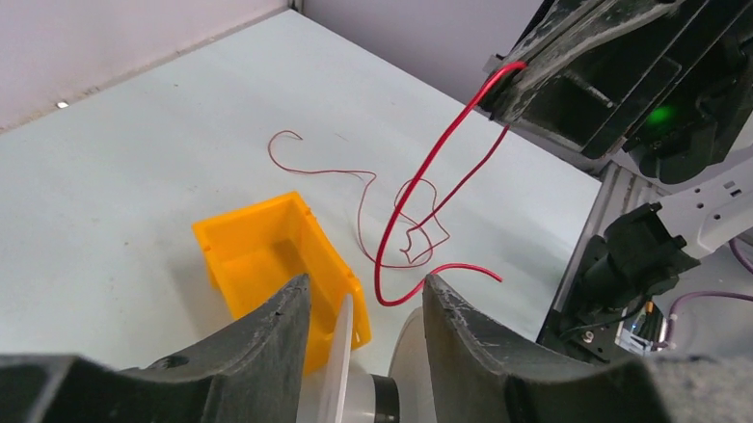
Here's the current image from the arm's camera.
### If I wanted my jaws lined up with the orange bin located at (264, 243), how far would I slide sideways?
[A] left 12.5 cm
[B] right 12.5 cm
A

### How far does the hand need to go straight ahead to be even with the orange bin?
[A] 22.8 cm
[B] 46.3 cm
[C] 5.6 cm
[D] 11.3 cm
A

